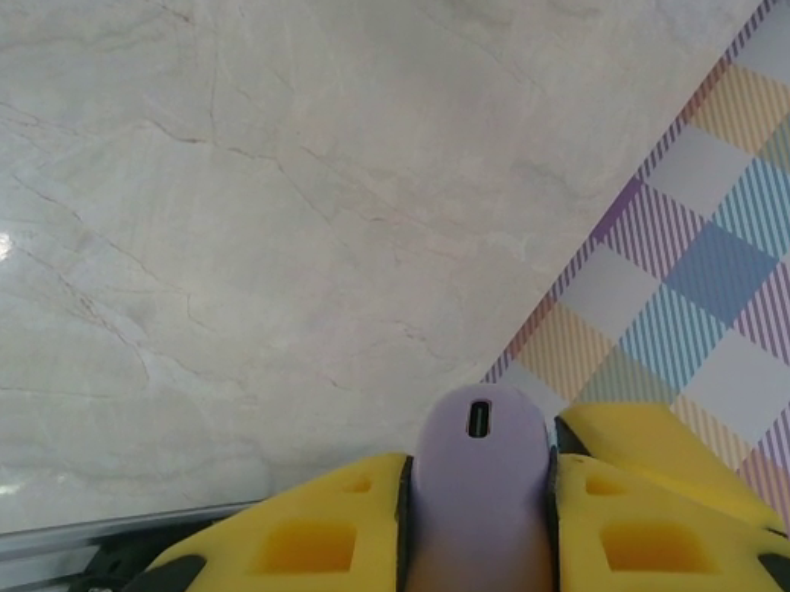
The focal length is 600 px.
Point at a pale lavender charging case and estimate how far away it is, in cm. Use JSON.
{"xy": [481, 536], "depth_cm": 7.1}
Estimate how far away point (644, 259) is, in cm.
70.0
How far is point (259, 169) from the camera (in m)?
0.305
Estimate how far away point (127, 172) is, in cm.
25.7
